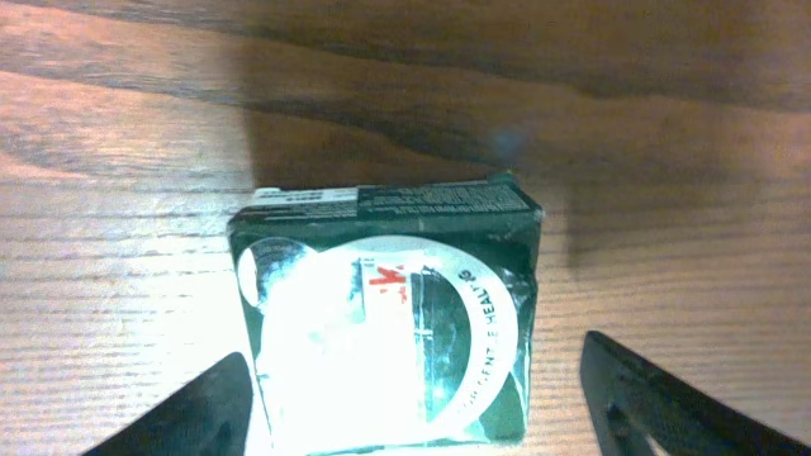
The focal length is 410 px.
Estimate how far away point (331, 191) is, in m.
0.095
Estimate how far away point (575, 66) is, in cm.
9.3
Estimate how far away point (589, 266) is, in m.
0.113
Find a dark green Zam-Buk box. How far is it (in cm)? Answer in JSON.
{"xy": [387, 270], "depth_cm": 8.0}
